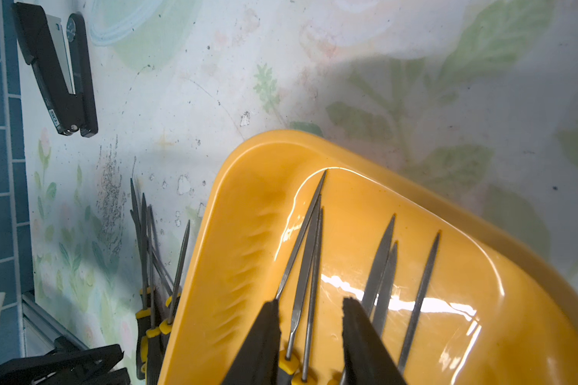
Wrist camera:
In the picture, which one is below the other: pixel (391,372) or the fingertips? pixel (391,372)
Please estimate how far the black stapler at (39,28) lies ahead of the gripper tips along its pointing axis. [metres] 0.276m
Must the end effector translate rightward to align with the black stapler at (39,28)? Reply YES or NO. NO
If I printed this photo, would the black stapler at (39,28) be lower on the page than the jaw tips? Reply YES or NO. NO
